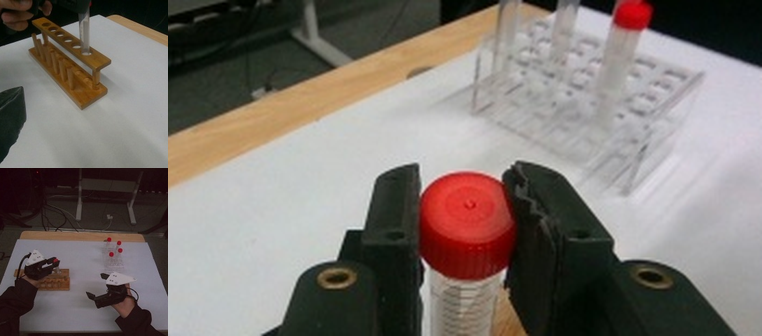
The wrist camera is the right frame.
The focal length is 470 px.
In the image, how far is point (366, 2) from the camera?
218.1 centimetres

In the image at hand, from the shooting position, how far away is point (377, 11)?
2.10 m

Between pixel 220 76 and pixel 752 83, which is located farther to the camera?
pixel 220 76

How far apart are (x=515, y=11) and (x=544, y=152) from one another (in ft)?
0.37

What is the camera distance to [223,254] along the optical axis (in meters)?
0.29

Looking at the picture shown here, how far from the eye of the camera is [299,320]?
58 mm

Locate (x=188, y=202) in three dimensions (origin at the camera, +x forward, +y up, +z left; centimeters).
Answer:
(32.3, -2.5, 20.1)

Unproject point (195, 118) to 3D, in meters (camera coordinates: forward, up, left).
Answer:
(1.425, 0.159, 0.857)

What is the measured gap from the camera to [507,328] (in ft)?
0.57

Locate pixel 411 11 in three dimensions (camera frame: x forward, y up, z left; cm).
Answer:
(212.2, 69.6, 24.3)

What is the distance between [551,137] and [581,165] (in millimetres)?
36

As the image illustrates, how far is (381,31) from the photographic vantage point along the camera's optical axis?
194.5 centimetres

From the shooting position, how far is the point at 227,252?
29.3 cm

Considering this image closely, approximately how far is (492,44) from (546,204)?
32.9 centimetres

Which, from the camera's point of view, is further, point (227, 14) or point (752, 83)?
point (227, 14)

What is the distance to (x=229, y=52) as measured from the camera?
5.748 ft

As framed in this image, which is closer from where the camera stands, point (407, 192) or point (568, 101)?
point (407, 192)

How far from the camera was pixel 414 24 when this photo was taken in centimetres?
201.7

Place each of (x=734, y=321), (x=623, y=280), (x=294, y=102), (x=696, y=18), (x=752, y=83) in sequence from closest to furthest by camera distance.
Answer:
1. (x=623, y=280)
2. (x=734, y=321)
3. (x=294, y=102)
4. (x=752, y=83)
5. (x=696, y=18)

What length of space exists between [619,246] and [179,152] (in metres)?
0.37

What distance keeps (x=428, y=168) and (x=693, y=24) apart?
0.80 metres

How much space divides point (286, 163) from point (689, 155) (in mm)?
331

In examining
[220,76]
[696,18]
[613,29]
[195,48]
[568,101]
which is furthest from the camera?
[195,48]
